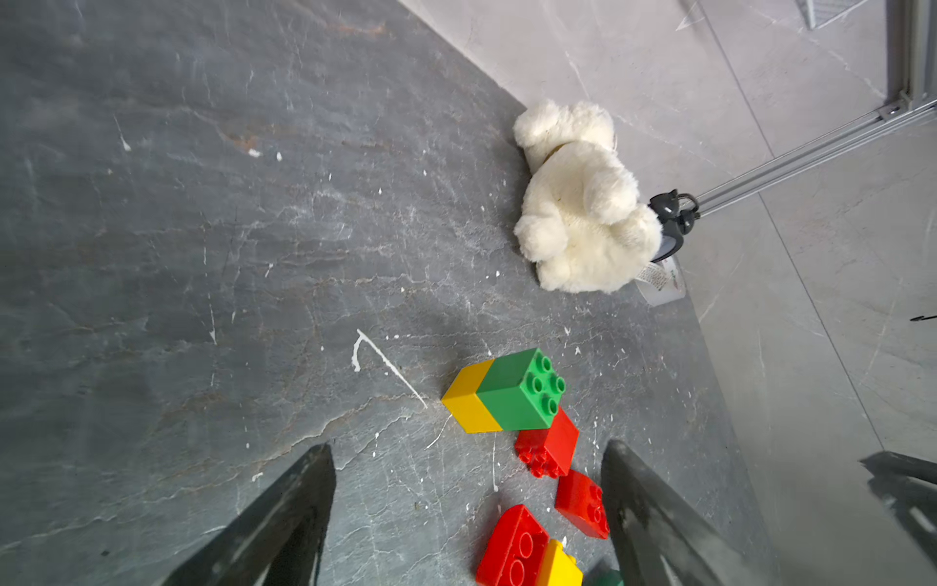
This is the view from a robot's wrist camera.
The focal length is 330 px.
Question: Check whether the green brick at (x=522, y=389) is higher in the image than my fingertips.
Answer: yes

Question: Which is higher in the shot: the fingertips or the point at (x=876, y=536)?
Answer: the fingertips

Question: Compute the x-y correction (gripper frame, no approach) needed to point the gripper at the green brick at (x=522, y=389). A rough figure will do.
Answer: right by 3 cm; down by 5 cm

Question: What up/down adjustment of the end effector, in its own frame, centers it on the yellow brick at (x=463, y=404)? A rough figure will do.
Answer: down by 9 cm

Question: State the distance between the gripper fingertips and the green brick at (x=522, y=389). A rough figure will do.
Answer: 10 cm

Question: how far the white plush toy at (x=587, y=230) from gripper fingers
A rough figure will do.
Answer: 29 cm

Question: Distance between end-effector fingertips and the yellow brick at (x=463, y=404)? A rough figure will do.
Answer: 13 cm

